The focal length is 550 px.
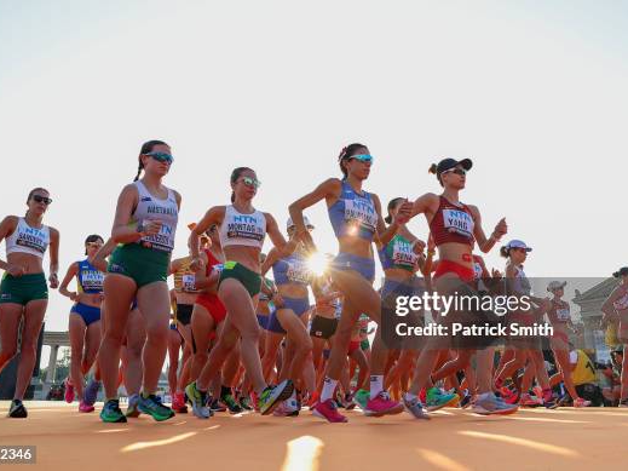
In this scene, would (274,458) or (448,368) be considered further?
(448,368)

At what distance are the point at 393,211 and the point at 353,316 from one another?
314 cm

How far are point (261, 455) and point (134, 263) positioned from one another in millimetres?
3001

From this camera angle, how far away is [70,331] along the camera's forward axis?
8.96 m

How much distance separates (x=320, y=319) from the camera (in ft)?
29.8

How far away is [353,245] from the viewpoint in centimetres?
586

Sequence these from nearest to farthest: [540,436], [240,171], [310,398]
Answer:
[540,436] < [240,171] < [310,398]

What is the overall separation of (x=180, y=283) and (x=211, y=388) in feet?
6.15

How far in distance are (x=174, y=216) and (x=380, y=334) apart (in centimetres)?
250

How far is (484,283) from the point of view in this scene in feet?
30.6

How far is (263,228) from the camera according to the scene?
656cm

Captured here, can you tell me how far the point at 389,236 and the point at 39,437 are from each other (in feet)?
12.7

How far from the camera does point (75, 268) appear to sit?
9.76 m

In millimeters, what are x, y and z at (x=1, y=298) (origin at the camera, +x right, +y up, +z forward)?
(-3947, -796, 6965)

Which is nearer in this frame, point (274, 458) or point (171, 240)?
point (274, 458)

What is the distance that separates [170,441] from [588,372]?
13.7m

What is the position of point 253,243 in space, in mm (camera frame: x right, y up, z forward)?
(-703, -99, 6399)

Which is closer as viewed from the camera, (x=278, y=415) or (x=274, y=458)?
(x=274, y=458)

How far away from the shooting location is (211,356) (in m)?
6.46

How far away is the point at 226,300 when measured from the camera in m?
5.81

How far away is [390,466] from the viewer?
243 centimetres

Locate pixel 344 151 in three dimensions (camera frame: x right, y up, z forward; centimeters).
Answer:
(36, 98, 649)

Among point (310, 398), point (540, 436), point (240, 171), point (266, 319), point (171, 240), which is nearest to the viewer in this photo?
point (540, 436)
